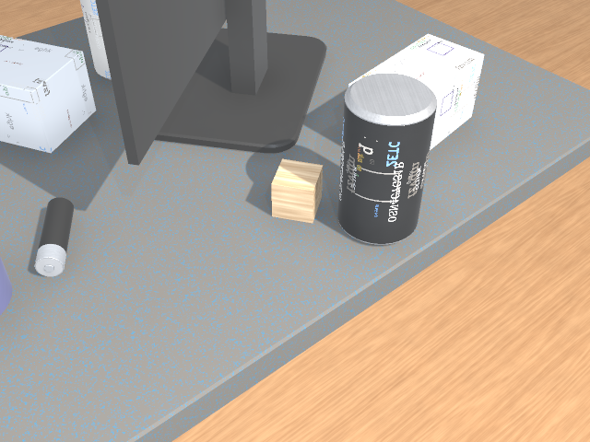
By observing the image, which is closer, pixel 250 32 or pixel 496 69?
pixel 250 32

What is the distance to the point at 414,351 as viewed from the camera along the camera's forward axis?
1.475m

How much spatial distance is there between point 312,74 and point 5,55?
30.0 cm

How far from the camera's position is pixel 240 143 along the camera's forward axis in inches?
25.14

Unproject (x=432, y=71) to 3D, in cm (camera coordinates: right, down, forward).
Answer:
(12.3, -13.4, 61.6)

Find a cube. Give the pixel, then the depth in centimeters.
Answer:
(297, 191), 55.1 centimeters

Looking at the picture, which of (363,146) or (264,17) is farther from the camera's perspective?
(264,17)

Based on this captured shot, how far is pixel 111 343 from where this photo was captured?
1.567 ft

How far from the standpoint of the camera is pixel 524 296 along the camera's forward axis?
1.593m

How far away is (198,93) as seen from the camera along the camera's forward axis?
2.298 ft

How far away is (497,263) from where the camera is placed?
167.0 centimetres

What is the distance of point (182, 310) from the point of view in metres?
0.500

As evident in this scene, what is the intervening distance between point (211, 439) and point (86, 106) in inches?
32.94

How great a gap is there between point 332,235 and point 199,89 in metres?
0.243

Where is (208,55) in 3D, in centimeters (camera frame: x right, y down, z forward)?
(-9.5, -18.2, 75.8)

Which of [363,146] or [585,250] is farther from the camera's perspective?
[585,250]

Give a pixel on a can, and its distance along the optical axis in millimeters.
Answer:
[384,157], 488 millimeters

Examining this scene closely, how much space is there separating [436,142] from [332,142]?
0.098 m

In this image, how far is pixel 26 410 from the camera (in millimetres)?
439
